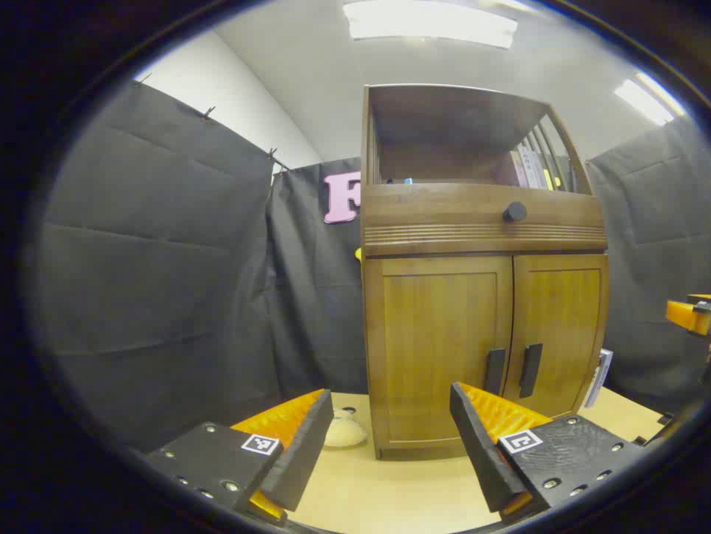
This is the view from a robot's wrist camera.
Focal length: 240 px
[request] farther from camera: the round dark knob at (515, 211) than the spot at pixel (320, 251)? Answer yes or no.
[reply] No
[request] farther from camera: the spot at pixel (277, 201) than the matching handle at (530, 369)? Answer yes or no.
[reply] Yes
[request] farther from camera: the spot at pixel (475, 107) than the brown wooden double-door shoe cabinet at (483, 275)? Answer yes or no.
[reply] Yes
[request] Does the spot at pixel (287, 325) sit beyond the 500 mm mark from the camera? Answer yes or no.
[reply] Yes
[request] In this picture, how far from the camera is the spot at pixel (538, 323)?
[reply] 36.3 cm
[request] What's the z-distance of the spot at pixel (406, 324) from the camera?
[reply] 42.3 cm
